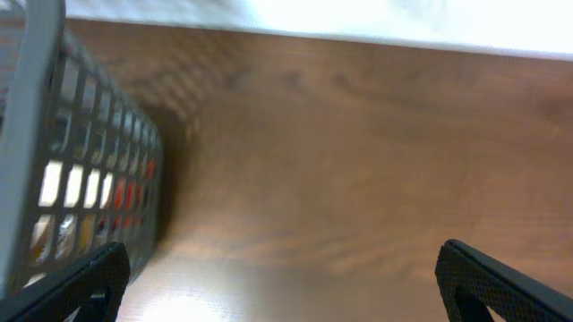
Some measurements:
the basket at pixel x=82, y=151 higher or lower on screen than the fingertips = higher
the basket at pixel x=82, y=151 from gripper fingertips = 0.200 meters
